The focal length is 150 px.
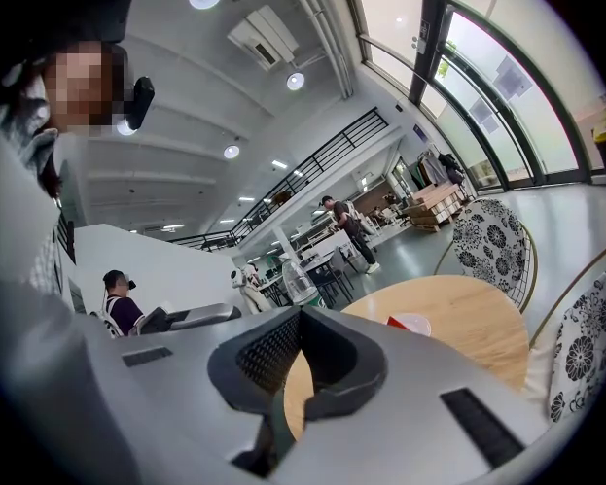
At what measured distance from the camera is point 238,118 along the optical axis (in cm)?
364.2

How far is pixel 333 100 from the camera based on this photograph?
3.437m

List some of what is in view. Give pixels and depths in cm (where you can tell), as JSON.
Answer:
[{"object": "table", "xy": [467, 318]}, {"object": "red wedge", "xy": [398, 324]}, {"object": "plate", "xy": [418, 326], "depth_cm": 27.1}, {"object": "bottle", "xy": [299, 283], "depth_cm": 42.2}]

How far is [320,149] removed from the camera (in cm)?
410.1

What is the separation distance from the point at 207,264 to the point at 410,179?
6.042 m

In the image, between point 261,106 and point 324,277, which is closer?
point 324,277

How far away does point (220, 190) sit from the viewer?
5505 millimetres

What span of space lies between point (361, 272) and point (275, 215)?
3434mm

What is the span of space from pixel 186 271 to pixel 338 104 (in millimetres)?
6250

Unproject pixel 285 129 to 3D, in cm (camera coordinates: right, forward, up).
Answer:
(-60.2, 429.4, 388.3)

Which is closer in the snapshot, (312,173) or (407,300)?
(407,300)

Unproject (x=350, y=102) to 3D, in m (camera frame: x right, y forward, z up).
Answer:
(1.461, 3.299, 4.233)

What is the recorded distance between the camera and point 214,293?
314.5 cm

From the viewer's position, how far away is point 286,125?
421.5cm

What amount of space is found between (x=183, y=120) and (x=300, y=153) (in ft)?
12.835

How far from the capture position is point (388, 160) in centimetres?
449.7

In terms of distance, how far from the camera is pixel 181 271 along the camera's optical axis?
269.1 centimetres

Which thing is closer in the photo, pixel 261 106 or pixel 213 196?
pixel 261 106
